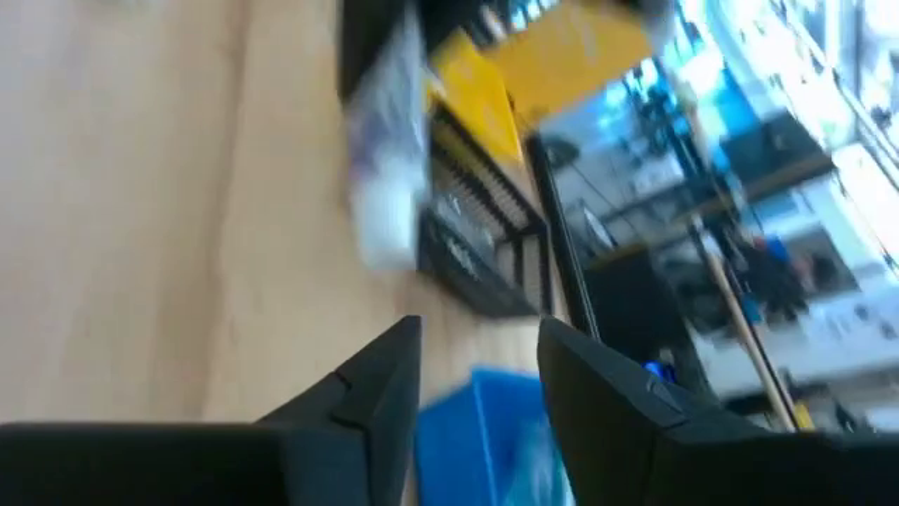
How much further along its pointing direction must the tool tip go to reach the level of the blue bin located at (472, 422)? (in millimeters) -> 79
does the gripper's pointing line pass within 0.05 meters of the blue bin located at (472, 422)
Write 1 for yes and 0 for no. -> 0
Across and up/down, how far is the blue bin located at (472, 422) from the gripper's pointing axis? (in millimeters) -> right 2 / down 94
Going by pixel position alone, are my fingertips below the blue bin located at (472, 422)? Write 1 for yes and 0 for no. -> 0
